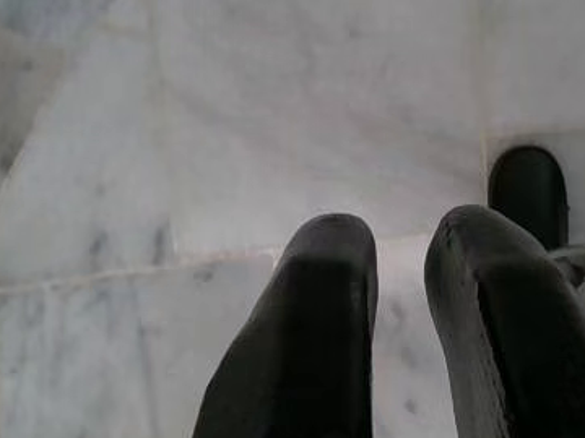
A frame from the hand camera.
For point (306, 244) and point (371, 41), which is farther from the camera?
It's point (371, 41).

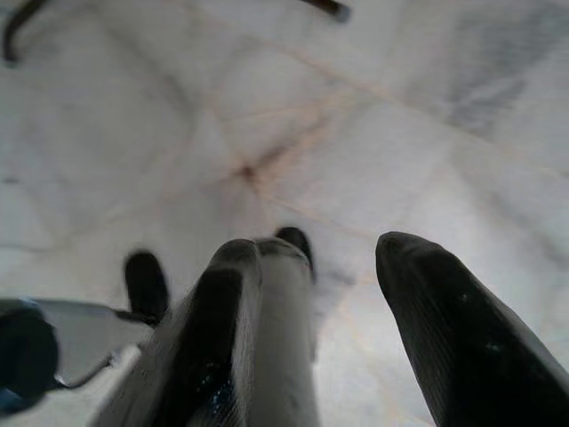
For point (476, 88) and point (75, 51), which is farther from the camera?
It's point (75, 51).

